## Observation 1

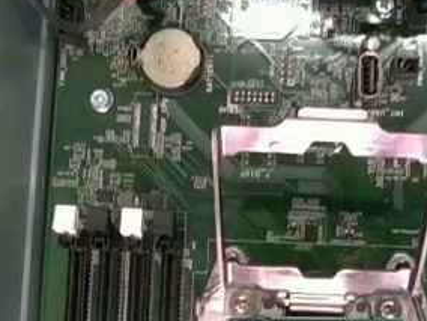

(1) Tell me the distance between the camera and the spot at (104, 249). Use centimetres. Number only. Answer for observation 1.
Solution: 19.8
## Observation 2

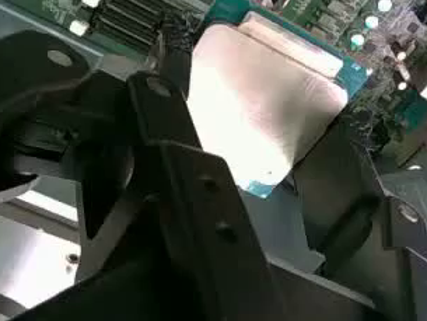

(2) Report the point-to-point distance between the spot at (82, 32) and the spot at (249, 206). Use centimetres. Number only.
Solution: 14.2
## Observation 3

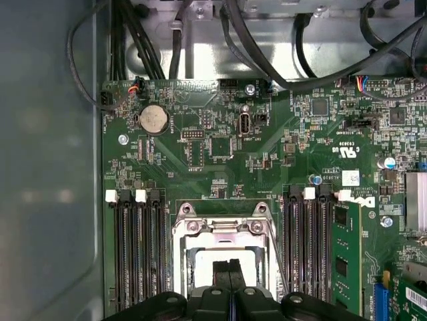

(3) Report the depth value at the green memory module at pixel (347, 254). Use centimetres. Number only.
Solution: 17.4
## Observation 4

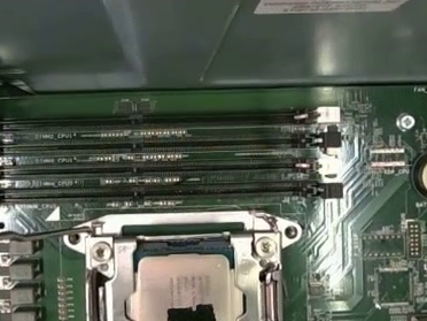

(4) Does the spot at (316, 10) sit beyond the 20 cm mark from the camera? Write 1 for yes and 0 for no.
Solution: 0
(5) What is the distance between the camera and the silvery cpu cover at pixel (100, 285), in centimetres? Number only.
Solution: 19.2
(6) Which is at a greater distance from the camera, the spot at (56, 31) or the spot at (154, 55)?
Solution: spot at (154, 55)
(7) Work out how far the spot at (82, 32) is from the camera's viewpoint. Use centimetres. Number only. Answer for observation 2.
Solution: 32.7
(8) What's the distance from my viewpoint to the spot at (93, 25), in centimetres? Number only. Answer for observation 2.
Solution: 33.0
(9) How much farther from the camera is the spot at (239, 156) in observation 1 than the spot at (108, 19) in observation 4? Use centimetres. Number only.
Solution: 9.6
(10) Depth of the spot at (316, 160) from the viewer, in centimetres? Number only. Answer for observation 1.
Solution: 19.7
